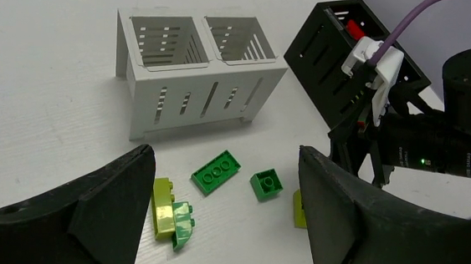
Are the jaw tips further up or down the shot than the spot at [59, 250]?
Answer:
Up
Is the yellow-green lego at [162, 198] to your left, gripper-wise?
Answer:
Yes
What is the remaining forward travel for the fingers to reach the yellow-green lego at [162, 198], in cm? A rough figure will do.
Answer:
Approximately 8 cm
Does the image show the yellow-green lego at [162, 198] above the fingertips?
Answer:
No
